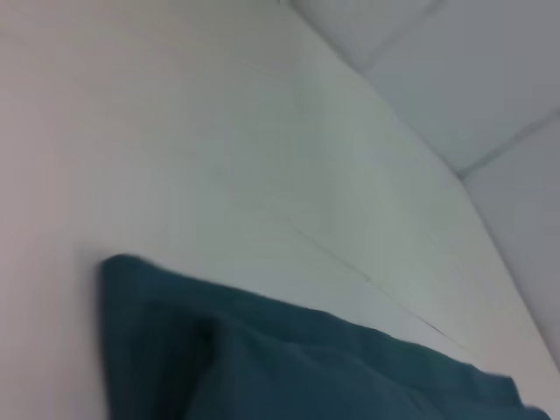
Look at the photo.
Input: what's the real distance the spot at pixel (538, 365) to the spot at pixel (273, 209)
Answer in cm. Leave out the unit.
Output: 58.7
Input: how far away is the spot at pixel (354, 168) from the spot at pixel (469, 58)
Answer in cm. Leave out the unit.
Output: 47.8
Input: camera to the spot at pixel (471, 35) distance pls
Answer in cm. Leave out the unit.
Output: 93.6
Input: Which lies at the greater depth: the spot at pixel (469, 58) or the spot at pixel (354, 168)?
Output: spot at pixel (469, 58)
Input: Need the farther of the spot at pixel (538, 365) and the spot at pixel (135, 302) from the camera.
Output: spot at pixel (538, 365)
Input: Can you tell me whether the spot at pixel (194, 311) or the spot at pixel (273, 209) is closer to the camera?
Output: spot at pixel (194, 311)
